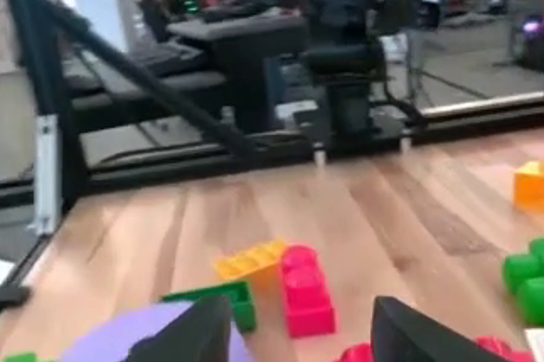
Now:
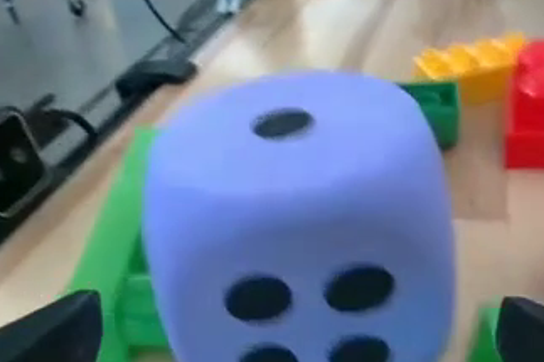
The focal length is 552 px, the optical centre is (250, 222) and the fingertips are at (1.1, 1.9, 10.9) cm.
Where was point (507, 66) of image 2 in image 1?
[276, 263]
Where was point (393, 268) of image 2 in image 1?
out of view
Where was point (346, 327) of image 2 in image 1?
out of view
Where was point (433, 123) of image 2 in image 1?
[236, 316]
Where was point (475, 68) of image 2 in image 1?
[256, 268]
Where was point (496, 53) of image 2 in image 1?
[267, 254]
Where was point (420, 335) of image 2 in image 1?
out of view
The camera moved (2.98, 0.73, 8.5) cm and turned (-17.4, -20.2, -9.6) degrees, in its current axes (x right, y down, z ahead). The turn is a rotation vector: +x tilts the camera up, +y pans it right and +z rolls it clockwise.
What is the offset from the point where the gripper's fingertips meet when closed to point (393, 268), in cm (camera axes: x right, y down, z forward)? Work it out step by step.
In image 1: out of view, so can't triangulate
Depth by eye ≈ 13.4 cm
Right of the camera = (x - centre x) · depth / focal length = (393 - 250) · 13.4 / 552 = 3.5 cm
Down from the camera = (y - centre y) · depth / focal length = (268 - 222) · 13.4 / 552 = 1.1 cm
From the fingertips = (right, down, depth) - fingertips = (3.5, 1.1, 13.4) - (1.1, 1.9, 10.9) = (2.4, -0.8, 2.5) cm
Is that point where the fingertips would close? no
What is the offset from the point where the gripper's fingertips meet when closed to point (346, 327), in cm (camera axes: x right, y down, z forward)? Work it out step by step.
In image 1: out of view, so can't triangulate
Depth by eye ≈ 14.4 cm
Right of the camera = (x - centre x) · depth / focal length = (346 - 250) · 14.4 / 552 = 2.5 cm
Down from the camera = (y - centre y) · depth / focal length = (327 - 222) · 14.4 / 552 = 2.7 cm
From the fingertips = (right, down, depth) - fingertips = (2.5, 2.7, 14.4) - (1.1, 1.9, 10.9) = (1.4, 0.8, 3.5) cm
Is that point where the fingertips would close? no
